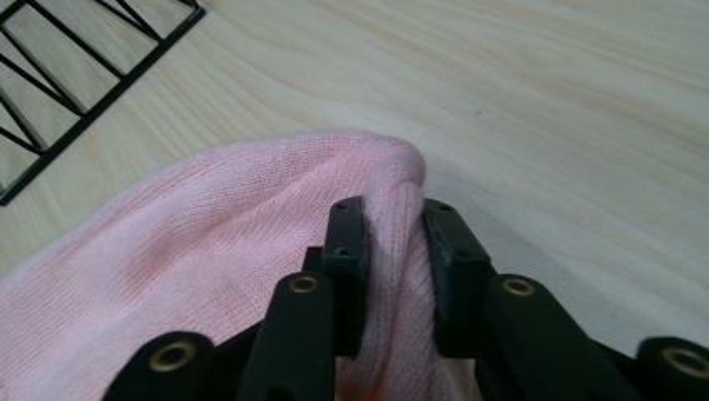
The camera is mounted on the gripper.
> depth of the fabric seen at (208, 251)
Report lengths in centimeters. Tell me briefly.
12.5 centimeters from the camera.
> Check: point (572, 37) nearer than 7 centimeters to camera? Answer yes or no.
No
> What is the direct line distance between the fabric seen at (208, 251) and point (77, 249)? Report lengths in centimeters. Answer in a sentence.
I'd say 5.4 centimeters.
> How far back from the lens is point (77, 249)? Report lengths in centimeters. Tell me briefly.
Somewhere near 13.5 centimeters.
